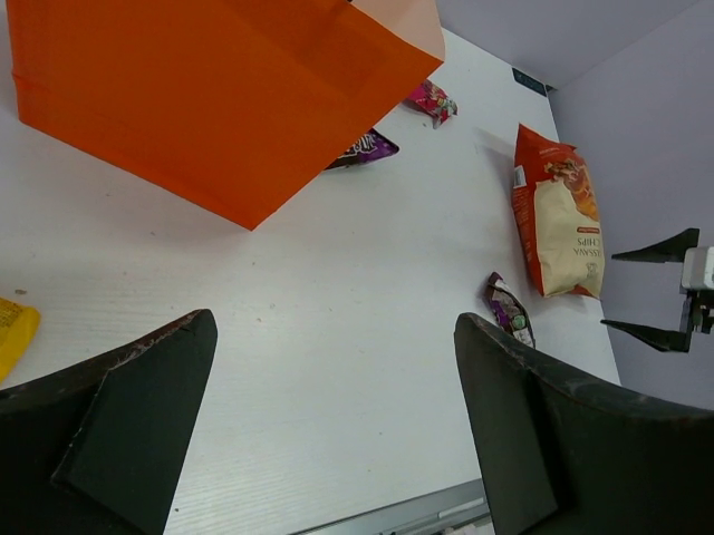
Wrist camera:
Prompt: On which side, left or right, of the fingers is the yellow packet at (18, 320)? Return JSON.
Response: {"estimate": "left"}

Prompt: Is the yellow packet at (18, 320) still farther away than 40 mm along the line the tool tip is pointing? Return JSON.
Response: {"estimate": true}

